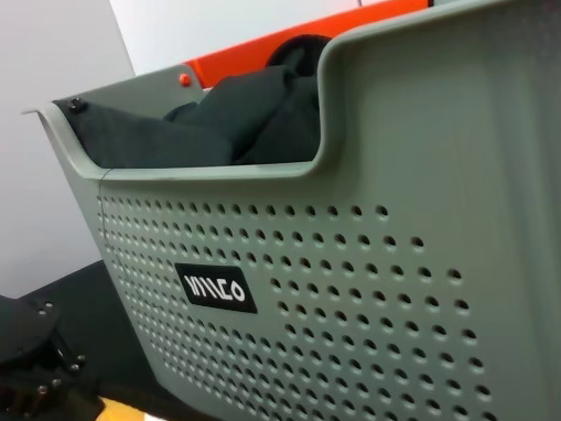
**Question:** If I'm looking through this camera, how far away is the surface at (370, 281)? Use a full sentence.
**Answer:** The distance from the camera to the surface at (370, 281) is 8.5 in.

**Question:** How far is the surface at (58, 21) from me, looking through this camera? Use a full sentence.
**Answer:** The z-distance from the camera to the surface at (58, 21) is 29.0 in.

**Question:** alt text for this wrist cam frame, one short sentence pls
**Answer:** A tilted close-up of a perforated basket with dark fabric inside.

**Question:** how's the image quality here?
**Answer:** A bit soft and grainy

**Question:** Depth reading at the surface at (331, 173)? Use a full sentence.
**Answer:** Along the camera's viewing axis, the surface at (331, 173) is 8.1 in out.

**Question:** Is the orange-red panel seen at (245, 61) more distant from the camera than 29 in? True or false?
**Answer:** false

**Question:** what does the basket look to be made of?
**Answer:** Molded plastic

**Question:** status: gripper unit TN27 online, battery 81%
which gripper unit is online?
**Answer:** TN27

